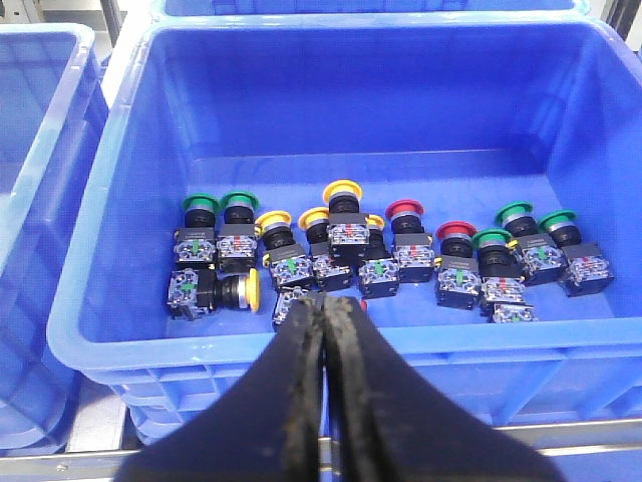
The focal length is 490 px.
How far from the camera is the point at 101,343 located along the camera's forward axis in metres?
0.252

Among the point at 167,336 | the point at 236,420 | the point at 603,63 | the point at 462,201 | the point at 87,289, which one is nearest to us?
the point at 236,420

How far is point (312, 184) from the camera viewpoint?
1.776 feet

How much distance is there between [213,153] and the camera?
0.555 metres

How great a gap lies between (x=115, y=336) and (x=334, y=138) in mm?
322

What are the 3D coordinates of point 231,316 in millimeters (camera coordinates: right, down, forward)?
(-79, 86, 432)

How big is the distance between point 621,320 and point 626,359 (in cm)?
4.6

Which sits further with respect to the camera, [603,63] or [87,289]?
[603,63]

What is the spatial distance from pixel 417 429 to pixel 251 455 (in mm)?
21

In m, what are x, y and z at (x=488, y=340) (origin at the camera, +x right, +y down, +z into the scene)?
(0.087, 0.064, 0.258)

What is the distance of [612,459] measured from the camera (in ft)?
1.222

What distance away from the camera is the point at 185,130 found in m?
0.518

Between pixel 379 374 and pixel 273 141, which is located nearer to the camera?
pixel 379 374

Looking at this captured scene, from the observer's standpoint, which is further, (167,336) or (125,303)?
(167,336)

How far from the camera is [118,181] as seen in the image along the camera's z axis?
335 mm

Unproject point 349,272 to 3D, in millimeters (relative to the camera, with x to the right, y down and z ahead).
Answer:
(25, 49, 444)

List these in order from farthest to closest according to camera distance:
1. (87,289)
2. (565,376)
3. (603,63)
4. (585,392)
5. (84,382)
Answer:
(603,63) > (84,382) > (585,392) > (565,376) > (87,289)

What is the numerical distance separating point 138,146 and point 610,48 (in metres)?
0.410

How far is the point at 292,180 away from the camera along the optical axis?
54.4 cm

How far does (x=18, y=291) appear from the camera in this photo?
0.306m

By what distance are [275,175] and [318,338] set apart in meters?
0.453

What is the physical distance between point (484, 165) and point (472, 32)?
0.522ft

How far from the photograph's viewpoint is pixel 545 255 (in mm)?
450
